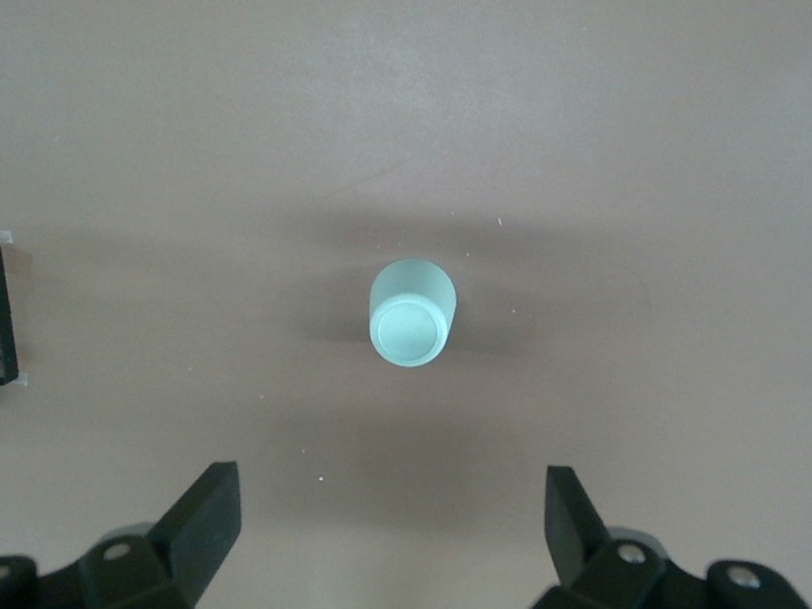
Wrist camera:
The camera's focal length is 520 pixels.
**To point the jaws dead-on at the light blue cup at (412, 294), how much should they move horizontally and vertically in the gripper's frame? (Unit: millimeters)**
Left 2 mm; up 31 mm

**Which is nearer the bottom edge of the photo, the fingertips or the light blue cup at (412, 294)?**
The fingertips

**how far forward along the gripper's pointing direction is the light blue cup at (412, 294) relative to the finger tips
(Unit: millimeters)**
Roughly 214 mm

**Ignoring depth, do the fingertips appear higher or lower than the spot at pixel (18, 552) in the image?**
Higher

